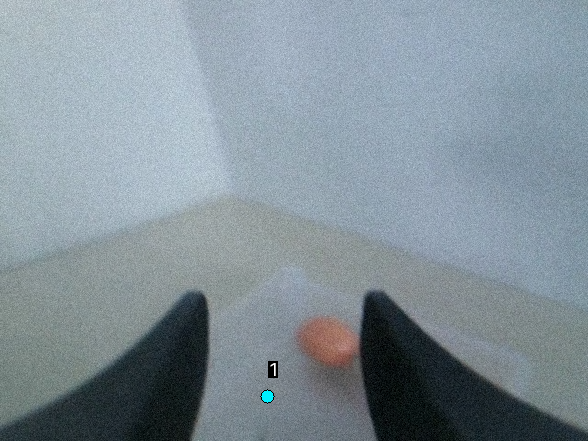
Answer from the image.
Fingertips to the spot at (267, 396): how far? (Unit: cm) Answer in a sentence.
Distance is 31.6 cm.
